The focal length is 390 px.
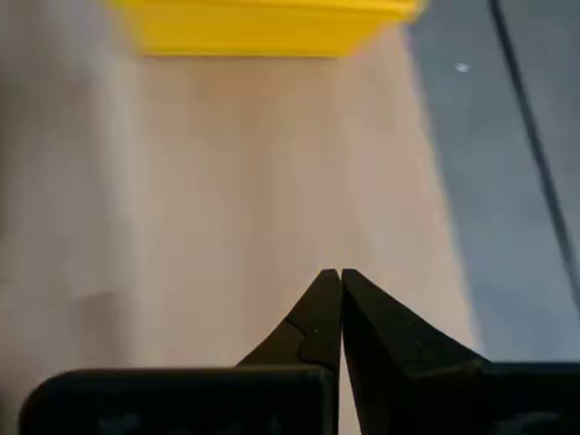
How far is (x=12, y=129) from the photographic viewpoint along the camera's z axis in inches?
13.15

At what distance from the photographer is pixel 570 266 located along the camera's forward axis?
5.191ft

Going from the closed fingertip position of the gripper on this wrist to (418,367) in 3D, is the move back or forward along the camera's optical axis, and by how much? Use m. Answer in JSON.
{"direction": "back", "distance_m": 0.052}

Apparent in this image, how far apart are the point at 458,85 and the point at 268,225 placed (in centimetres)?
165.8

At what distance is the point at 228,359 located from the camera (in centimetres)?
20.3

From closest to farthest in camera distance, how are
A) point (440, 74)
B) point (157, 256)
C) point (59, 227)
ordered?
point (157, 256) → point (59, 227) → point (440, 74)

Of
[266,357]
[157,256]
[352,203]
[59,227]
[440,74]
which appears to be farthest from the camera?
[440,74]

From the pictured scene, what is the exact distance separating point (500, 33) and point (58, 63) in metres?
1.948

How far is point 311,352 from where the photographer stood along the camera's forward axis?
0.061 meters

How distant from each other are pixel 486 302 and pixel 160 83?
4.935ft

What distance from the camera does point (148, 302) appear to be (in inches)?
7.81

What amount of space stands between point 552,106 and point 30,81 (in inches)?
80.33

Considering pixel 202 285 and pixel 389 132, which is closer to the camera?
pixel 202 285

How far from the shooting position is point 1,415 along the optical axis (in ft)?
0.945

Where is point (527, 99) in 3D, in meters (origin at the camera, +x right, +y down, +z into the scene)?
(1.064, -0.528, 1.708)

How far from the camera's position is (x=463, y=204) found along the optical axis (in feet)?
4.896

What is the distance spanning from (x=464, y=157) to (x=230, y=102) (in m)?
1.510

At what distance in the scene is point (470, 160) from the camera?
60.90 inches

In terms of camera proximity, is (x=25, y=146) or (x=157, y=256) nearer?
(x=157, y=256)

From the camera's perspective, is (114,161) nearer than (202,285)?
No

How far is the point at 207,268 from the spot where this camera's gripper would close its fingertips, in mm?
117

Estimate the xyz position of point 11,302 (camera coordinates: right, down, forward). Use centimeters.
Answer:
(-21.4, 6.6, 30.9)

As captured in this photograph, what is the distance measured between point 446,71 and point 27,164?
5.389 feet

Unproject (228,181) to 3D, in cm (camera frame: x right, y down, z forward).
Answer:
(-3.4, -2.0, 22.2)

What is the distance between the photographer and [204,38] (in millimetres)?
210

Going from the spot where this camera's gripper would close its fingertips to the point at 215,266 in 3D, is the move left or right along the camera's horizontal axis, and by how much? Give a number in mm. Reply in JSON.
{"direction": "left", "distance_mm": 54}

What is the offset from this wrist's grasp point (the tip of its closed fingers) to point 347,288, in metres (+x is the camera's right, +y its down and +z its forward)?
(-0.002, -0.003, -0.019)
